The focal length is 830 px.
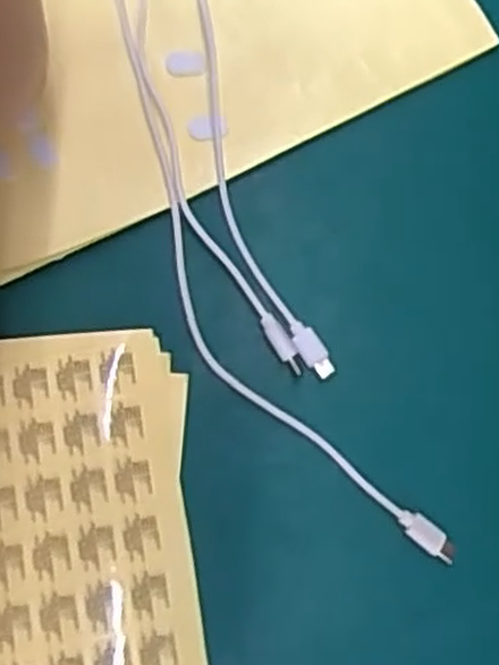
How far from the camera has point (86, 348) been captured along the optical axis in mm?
345

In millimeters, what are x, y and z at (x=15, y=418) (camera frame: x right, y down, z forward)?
(-91, 33, 340)

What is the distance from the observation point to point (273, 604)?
1.121 ft

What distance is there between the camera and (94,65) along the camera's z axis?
0.371 metres

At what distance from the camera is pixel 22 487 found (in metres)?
0.336

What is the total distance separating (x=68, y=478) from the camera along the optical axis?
337 millimetres

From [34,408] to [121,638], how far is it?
0.307 ft

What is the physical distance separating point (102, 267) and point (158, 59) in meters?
0.100

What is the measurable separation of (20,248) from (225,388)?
0.327 ft

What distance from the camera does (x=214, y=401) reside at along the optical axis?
35.1 centimetres

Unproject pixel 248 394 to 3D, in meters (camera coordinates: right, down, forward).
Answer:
(0.000, 0.025, 0.350)

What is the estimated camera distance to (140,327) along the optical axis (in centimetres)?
34.9

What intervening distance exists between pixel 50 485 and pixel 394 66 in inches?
9.17

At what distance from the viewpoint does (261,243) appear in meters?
0.363

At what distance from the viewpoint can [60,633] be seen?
1.076 feet

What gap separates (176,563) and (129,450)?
0.156 feet

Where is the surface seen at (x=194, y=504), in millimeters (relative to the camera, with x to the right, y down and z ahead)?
(-22, 69, 347)

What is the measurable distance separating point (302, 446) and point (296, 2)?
0.671 ft
